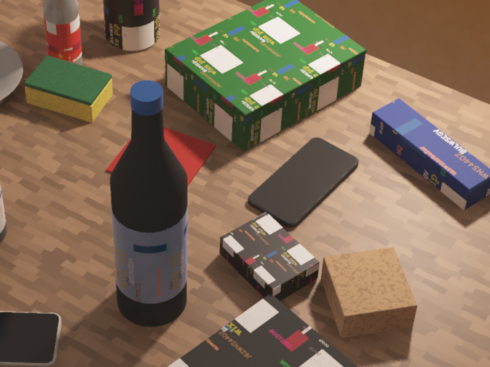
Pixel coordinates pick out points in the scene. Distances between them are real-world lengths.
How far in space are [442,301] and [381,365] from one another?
115 millimetres

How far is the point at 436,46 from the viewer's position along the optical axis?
122.72 inches

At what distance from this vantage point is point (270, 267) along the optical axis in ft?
4.318

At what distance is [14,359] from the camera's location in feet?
4.077

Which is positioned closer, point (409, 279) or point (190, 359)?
point (190, 359)

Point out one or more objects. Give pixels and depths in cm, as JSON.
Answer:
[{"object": "box", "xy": [263, 69], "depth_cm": 149.9}, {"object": "phone", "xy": [303, 182], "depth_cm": 143.9}]

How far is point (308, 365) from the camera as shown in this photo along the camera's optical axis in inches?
48.57

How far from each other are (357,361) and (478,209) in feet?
0.899

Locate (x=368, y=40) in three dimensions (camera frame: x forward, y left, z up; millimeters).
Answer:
(3124, -320, 371)

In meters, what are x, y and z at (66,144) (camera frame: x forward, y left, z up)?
(1.482, 0.219, 0.048)

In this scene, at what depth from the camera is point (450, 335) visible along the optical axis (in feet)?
4.255

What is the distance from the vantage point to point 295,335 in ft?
4.133

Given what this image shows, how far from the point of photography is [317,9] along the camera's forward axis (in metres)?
3.207

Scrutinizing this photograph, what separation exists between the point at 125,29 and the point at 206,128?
0.185m

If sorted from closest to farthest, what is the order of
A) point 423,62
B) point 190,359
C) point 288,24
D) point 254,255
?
1. point 190,359
2. point 254,255
3. point 288,24
4. point 423,62

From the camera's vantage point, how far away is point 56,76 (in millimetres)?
1517

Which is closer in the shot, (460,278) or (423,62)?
(460,278)

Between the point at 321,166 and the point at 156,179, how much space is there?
0.359m
